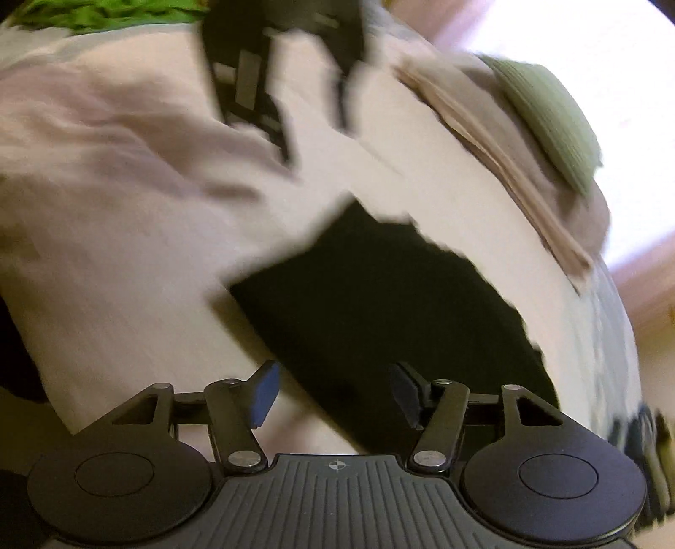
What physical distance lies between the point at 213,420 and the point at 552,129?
0.84m

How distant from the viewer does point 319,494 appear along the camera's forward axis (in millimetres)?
48

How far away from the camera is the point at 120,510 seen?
3.5cm

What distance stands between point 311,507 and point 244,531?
12 millimetres

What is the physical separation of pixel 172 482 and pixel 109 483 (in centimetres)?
1.4

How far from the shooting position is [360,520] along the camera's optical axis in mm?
42

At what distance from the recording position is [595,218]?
1.922 ft

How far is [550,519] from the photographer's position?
34mm

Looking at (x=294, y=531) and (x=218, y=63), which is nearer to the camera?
(x=294, y=531)

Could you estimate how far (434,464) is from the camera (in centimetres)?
5.5

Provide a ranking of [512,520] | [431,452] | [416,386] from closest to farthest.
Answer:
[512,520]
[431,452]
[416,386]

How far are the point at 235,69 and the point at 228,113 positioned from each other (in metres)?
0.04

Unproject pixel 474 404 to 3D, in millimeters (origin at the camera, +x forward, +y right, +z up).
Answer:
(84, 41, -34)

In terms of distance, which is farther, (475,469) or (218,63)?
(218,63)

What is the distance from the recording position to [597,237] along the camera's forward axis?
0.59 metres

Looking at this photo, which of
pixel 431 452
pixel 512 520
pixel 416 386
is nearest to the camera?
pixel 512 520

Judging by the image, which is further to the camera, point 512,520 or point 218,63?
point 218,63

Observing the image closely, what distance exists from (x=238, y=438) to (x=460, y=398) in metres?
0.06

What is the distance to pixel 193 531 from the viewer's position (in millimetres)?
36

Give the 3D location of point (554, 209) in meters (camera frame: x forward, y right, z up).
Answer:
(0.606, 0.517, 0.193)

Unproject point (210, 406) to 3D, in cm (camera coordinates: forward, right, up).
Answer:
(7.8, -3.4, -3.2)

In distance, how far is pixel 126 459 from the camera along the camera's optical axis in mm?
49
